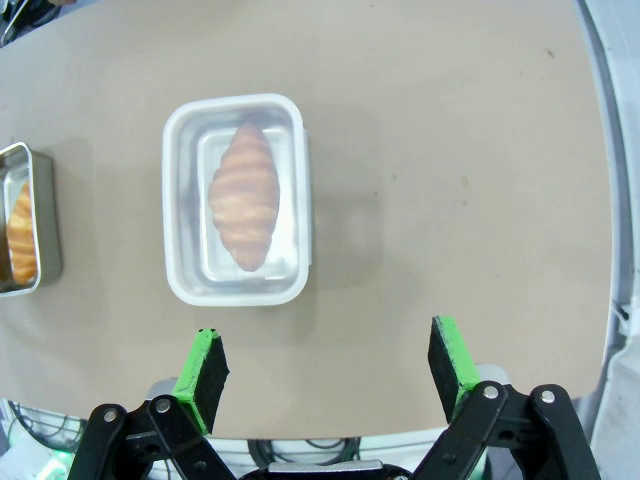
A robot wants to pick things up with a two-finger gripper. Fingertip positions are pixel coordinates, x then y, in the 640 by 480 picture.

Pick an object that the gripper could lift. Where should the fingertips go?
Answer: [[205, 195], [290, 194]]

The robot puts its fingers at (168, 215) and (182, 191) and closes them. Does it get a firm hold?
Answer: No

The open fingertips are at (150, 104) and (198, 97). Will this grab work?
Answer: No

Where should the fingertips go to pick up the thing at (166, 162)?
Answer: [[148, 216], [198, 213]]

